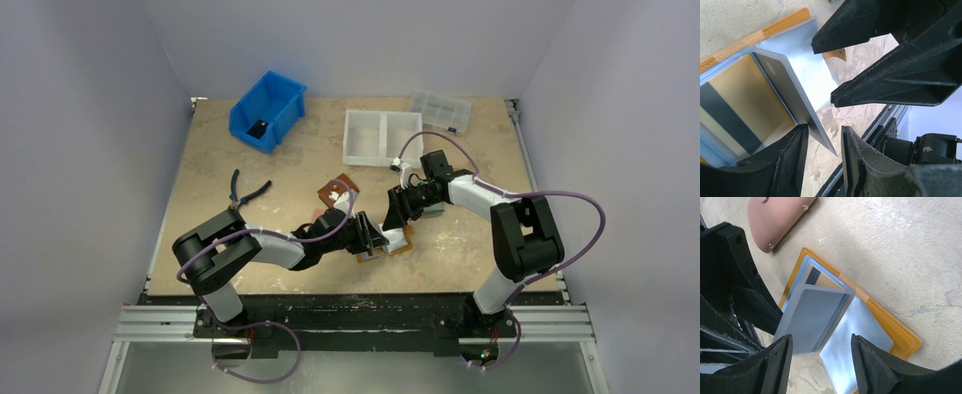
(1) Would you say the pink wallet located at (774, 217) is left or right of the gripper?
Solution: left
(2) Would you say the holder located at (895, 327) is left or right of the gripper?
Solution: right
(3) L/R offset to the raised leaf located at (816, 314) from the tips (inches)?
Solution: left 0.2
(4) Estimate how much forward motion is left before the fingertips draw level with the raised leaf located at (816, 314). Measure in inches. Digits only.
Solution: 1.3
